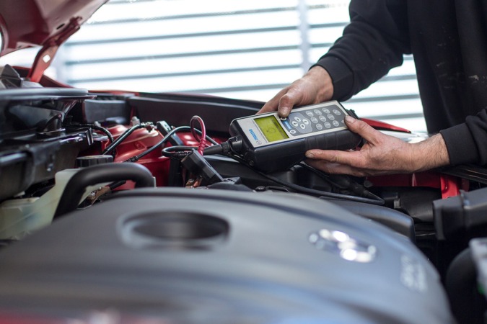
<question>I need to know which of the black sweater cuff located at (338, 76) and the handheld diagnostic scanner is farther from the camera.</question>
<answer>the black sweater cuff</answer>
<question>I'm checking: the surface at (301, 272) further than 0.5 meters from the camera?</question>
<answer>yes</answer>
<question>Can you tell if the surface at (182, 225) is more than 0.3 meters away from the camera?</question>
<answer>yes</answer>
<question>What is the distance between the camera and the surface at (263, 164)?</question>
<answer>1.2 meters</answer>
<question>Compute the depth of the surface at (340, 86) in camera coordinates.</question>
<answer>1.6 meters</answer>
